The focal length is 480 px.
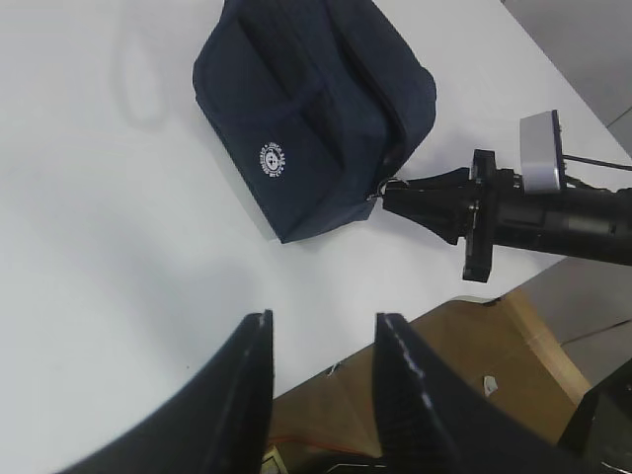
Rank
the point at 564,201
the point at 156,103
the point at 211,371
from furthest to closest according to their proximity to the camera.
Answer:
1. the point at 156,103
2. the point at 564,201
3. the point at 211,371

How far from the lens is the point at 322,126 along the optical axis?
391mm

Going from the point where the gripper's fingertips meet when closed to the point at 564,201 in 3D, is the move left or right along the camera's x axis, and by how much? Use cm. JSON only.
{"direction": "right", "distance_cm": 19.4}

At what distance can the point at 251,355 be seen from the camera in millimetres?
94

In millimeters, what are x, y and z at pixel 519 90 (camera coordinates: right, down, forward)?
(327, -210, 786)

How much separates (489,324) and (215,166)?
1.396 meters

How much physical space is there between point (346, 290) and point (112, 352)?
23.7 cm

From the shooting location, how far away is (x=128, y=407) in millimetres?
417

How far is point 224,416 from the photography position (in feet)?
0.244

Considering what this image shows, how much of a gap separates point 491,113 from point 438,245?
0.869 feet

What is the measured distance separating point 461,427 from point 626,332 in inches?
68.48

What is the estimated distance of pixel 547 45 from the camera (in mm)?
968

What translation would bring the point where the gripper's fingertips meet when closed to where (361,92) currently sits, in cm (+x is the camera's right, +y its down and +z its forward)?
(3.5, -13.5, 27.1)

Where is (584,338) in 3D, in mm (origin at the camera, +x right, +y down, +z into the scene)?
(894, 391, 1635)

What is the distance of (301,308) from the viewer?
50.4 centimetres

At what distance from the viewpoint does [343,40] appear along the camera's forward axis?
40.6 centimetres

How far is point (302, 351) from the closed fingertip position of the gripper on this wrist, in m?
0.378

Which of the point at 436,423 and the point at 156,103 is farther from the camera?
the point at 156,103

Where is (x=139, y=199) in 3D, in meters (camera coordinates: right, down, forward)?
(-0.180, -0.021, 0.499)

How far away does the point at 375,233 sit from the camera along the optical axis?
57.4cm

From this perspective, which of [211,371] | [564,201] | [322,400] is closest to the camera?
[211,371]

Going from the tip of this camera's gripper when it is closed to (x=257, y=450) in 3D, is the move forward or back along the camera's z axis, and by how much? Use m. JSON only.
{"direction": "back", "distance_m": 0.025}

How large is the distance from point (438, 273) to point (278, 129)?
27.5 centimetres

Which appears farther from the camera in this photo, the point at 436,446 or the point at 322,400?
the point at 322,400

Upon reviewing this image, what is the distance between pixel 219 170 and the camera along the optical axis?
1.784 ft

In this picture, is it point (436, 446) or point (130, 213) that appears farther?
point (130, 213)

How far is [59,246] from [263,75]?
24.6 centimetres
